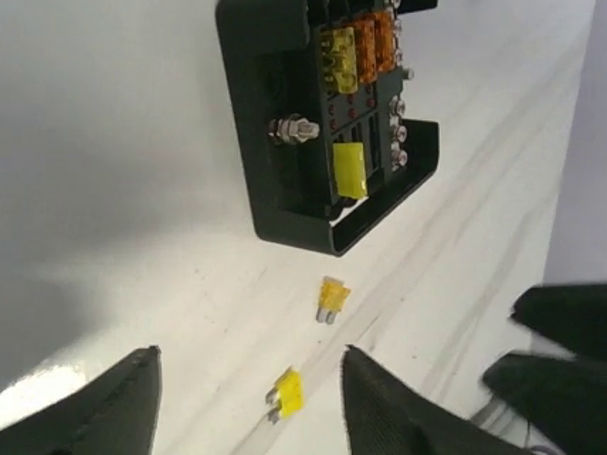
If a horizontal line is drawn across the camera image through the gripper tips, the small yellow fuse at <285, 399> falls below it.
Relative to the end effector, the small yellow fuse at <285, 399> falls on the right.
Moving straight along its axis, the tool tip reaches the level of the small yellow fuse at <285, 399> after 0.034 m.
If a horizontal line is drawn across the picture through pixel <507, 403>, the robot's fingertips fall above it.
